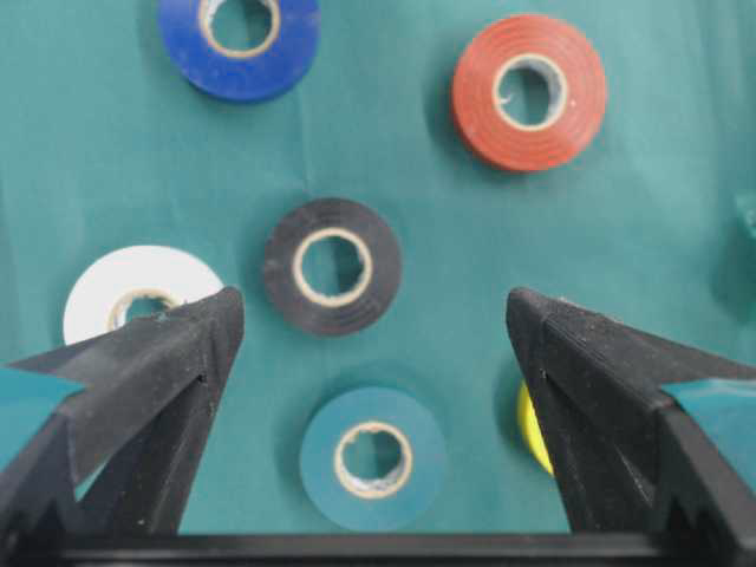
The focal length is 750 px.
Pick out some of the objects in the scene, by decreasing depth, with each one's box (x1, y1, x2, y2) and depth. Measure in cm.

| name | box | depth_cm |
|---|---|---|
| light blue tape roll | [300, 387, 447, 532] | 37.3 |
| red tape roll | [452, 15, 607, 172] | 36.9 |
| black tape roll | [263, 198, 402, 335] | 36.7 |
| dark blue tape roll | [158, 0, 320, 102] | 36.0 |
| white tape roll | [64, 246, 223, 344] | 35.9 |

